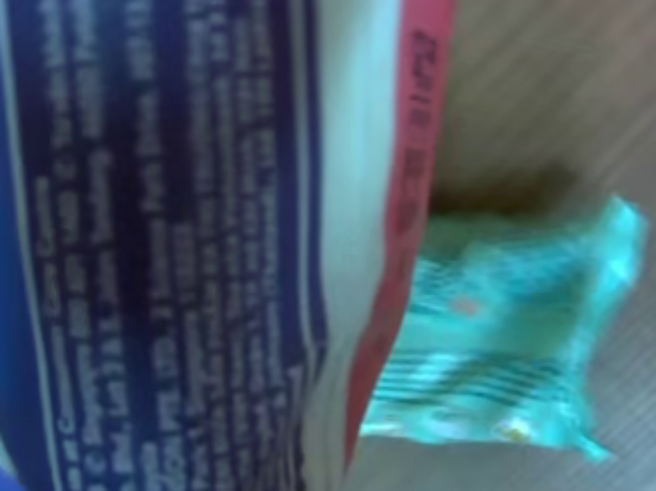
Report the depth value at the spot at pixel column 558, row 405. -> 202 millimetres
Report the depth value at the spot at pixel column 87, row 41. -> 49 millimetres
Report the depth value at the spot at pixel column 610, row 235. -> 197 millimetres
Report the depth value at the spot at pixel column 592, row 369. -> 222 millimetres
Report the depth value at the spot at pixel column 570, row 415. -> 205 millimetres
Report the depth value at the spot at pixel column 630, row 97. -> 209 millimetres
